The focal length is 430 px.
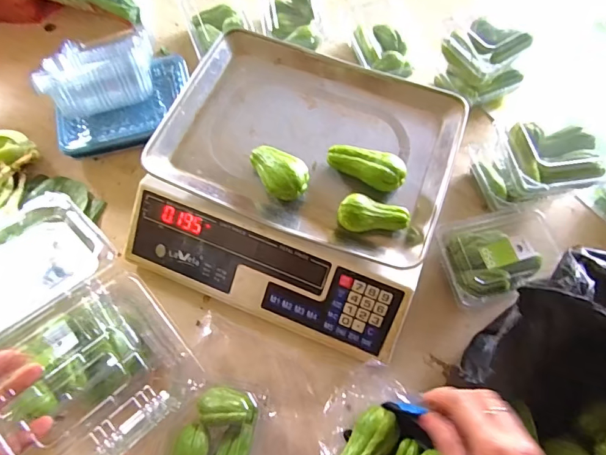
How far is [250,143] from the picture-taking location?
505 mm

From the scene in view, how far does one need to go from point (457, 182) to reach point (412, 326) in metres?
0.220

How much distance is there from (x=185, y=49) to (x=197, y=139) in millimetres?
293

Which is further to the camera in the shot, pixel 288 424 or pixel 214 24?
pixel 214 24

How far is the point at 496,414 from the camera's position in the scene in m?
0.331

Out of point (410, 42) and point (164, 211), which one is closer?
point (164, 211)

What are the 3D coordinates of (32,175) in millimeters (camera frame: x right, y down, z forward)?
(-379, -73, 588)

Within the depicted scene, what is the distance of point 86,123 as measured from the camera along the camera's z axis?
1.957ft

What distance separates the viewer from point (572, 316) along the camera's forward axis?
469 mm

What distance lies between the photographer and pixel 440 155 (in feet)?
1.628

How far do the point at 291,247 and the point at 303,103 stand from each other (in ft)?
0.617

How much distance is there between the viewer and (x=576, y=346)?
18.76 inches

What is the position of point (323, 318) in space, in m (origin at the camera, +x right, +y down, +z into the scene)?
(0.023, 0.104, 0.491)

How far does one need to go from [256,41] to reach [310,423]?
1.558 feet

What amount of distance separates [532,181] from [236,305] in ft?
1.194

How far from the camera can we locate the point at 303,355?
1.646 ft

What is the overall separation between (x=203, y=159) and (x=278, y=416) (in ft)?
0.996

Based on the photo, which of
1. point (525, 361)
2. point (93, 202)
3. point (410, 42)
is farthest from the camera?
point (410, 42)

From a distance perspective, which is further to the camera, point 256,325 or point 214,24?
point 214,24

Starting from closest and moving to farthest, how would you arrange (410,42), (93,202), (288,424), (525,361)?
1. (525,361)
2. (288,424)
3. (93,202)
4. (410,42)

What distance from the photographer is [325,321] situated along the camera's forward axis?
49.0 cm

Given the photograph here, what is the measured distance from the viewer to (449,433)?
34.7 centimetres

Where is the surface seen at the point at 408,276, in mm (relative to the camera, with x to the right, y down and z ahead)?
(115, 53, 470)
